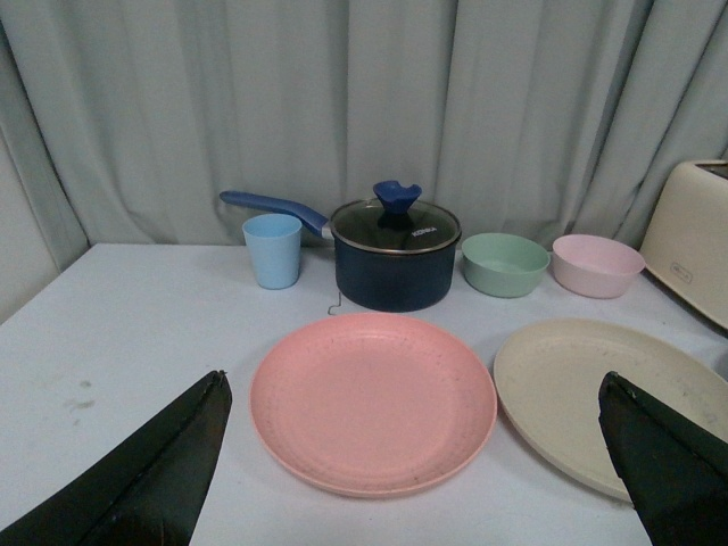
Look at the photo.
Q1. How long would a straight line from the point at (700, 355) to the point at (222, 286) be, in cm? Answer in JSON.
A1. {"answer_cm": 59.5}

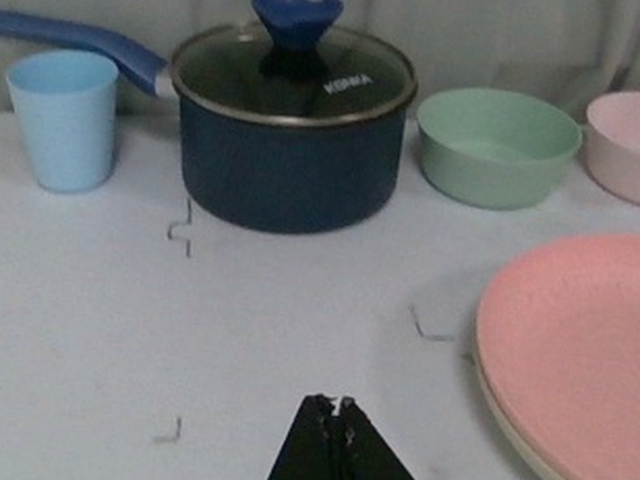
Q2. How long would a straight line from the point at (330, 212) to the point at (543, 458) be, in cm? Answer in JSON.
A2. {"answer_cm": 23.2}

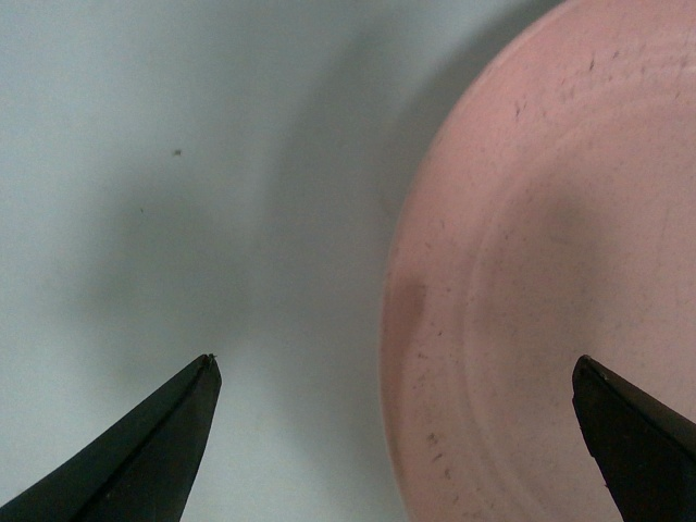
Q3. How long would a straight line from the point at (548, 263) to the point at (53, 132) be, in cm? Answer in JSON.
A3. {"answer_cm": 16.9}

